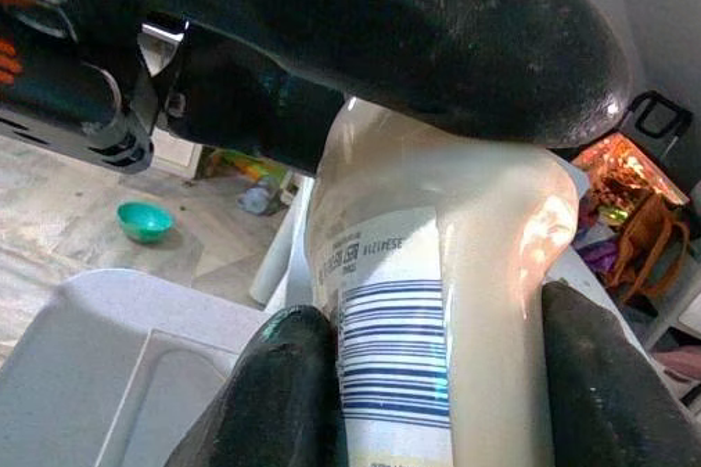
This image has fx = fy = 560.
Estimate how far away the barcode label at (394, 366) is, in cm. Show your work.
True span: about 1.8 cm
Edge pixels: (394, 282), (394, 421)
Span in pixels = 421 - 282 = 139 px
Depth = focal length * true span / span in pixels = 560 * 1.8 / 139 = 7.3 cm
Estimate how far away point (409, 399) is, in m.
0.07
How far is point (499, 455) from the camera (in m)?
0.07
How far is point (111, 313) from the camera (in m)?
0.17
